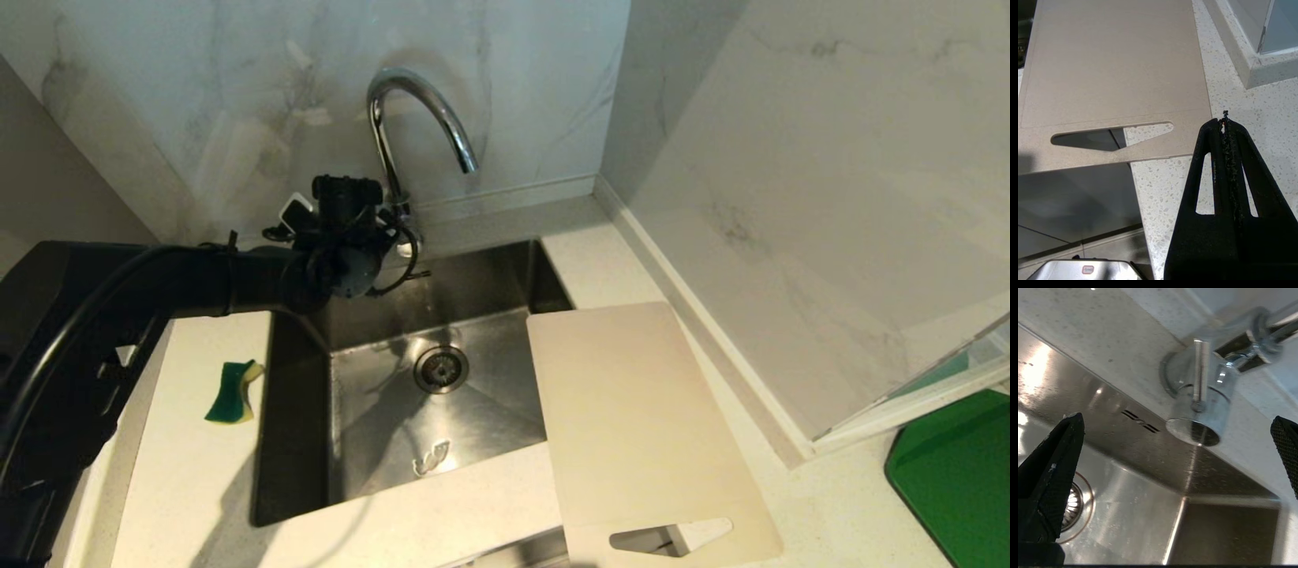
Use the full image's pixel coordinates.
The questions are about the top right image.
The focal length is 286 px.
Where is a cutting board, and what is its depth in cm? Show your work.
Pixel: (1109, 58)
Opposite edges: (1023, 77), (1204, 77)
Size in pixels = 1204 - 1023 = 181 px
Real size ≈ 24.6 cm
Distance from the camera = focal length * real size / size in pixels = 286 * 24.6 / 181 = 38.9 cm
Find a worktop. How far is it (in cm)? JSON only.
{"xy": [1287, 164], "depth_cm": 32.9}
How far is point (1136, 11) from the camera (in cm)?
42.7
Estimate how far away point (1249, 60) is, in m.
0.350
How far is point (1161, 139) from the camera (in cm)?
33.8
